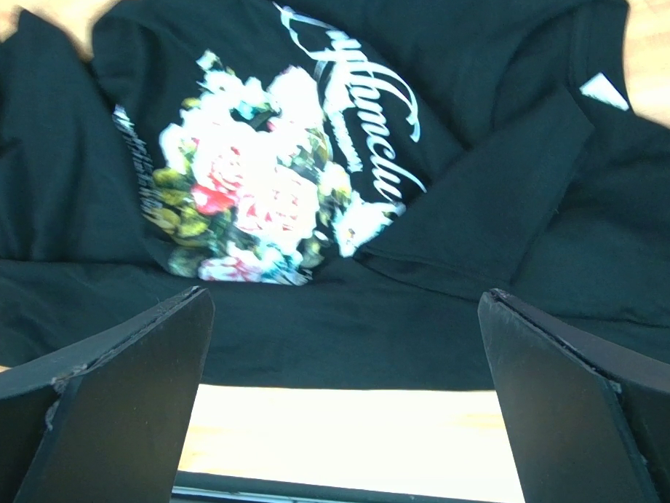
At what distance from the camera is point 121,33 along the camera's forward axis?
15.16 inches

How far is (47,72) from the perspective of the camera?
433 millimetres

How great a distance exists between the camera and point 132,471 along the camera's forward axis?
0.100 meters

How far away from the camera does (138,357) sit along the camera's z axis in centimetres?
10.3

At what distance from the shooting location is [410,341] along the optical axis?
1.102 feet

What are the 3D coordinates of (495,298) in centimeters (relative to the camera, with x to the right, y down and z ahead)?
(4.7, 1.4, 13.5)

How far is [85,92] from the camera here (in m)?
0.409

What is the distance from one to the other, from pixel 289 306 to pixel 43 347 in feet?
0.957

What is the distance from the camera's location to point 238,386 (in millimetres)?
419

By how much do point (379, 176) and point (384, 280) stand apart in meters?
0.073

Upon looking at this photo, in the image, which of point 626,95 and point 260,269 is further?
point 260,269

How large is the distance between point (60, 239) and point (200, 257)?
161 mm

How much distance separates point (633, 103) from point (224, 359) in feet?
1.188

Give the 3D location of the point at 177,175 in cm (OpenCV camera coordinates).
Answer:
(-13.9, -6.7, 41.7)

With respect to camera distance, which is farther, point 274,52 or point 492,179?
point 274,52

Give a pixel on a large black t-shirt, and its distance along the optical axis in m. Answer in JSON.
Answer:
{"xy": [563, 215], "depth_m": 0.289}

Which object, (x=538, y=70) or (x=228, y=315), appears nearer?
(x=538, y=70)

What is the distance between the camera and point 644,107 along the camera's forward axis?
28.5 centimetres
